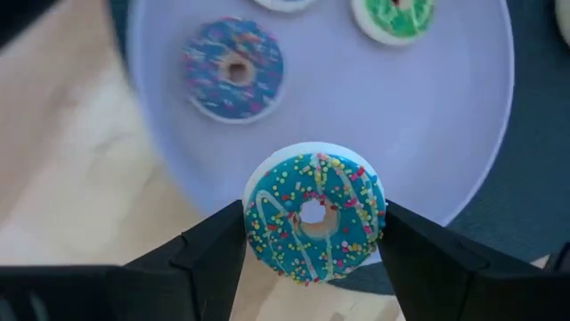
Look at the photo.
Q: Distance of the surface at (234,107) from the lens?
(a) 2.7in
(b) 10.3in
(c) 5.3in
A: c
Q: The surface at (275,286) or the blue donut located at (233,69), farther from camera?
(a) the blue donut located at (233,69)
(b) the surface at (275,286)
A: b
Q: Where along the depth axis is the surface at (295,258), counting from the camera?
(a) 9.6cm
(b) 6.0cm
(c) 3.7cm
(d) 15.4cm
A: a
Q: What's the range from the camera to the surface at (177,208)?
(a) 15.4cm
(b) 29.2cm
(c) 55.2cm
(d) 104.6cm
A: a
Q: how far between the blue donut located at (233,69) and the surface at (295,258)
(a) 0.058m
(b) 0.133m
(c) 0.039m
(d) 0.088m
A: d
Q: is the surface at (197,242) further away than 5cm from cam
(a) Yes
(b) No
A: a
